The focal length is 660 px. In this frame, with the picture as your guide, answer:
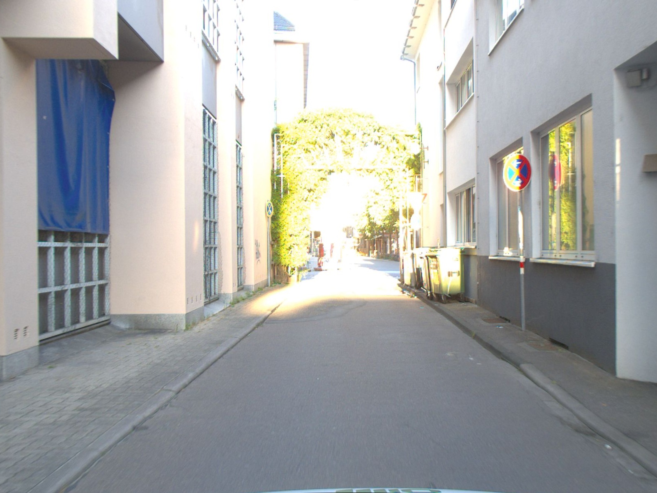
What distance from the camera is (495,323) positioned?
12236 millimetres

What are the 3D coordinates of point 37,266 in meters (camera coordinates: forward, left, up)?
(8.12, 3.50, -0.23)

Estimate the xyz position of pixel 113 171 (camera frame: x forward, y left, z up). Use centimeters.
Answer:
(1186, 379, 126)

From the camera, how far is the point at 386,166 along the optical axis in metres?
27.5

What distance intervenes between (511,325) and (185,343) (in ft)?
18.4

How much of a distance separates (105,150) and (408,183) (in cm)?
1751

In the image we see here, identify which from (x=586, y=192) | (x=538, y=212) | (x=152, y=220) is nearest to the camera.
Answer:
(x=586, y=192)

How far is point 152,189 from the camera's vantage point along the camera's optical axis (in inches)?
466

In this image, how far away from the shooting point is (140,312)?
1186 centimetres

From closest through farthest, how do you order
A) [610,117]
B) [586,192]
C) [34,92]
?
[610,117] < [34,92] < [586,192]

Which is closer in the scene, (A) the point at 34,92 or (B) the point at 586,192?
(A) the point at 34,92

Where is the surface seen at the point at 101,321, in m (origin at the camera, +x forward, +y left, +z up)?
(11.31, 3.81, -1.20)

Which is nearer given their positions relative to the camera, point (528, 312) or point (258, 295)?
point (528, 312)

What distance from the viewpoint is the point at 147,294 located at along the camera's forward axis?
39.0 feet

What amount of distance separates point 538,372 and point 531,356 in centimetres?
89

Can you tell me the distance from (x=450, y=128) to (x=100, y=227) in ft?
39.5

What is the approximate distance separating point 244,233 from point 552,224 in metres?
12.4

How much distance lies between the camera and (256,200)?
21.9 metres

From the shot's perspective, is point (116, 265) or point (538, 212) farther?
point (116, 265)

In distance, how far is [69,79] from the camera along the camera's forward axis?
9.93 metres

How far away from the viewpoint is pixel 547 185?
10804 millimetres

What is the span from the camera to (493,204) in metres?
14.1

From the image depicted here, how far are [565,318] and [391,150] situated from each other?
18.7m
